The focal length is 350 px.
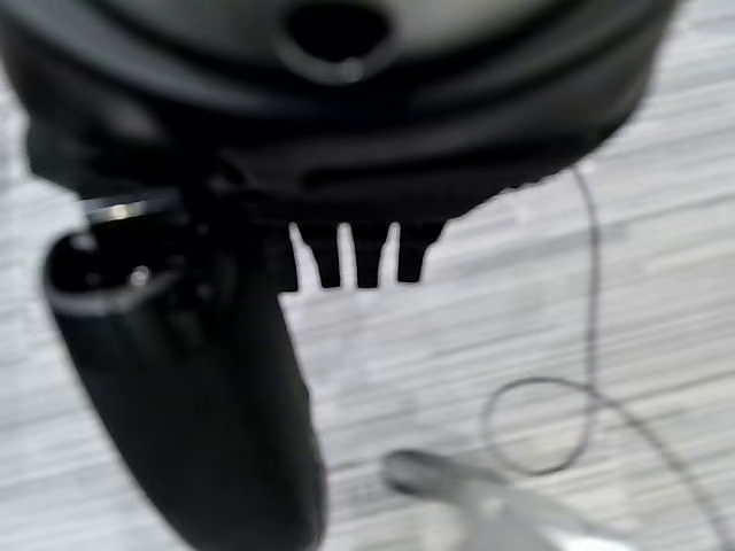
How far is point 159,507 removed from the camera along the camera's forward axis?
0.084m

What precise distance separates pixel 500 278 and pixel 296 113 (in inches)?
25.20

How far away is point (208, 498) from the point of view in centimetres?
7.3

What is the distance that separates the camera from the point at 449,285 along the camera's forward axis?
0.642 m

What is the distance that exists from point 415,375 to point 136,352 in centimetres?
59.1

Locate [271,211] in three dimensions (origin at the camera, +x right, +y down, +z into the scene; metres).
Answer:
(-0.020, -0.016, 0.072)

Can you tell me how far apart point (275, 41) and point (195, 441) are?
0.246 ft

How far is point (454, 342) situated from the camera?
617 mm

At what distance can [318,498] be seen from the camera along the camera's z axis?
3.31 inches

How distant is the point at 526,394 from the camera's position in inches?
23.05

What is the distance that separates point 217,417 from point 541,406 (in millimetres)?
629

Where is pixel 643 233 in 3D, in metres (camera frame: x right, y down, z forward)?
(0.503, -0.098, 0.630)

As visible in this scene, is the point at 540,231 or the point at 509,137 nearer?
the point at 509,137

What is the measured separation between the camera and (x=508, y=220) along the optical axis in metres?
0.667

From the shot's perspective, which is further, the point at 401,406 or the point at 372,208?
the point at 401,406

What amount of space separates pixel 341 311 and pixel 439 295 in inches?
7.28

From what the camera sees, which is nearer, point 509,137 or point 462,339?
point 509,137

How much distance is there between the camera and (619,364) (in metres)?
0.584

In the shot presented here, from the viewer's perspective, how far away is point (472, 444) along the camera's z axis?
578 millimetres

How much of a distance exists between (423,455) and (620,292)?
44.4cm

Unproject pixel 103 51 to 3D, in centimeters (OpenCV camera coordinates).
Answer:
(-3.7, -3.4, 4.9)
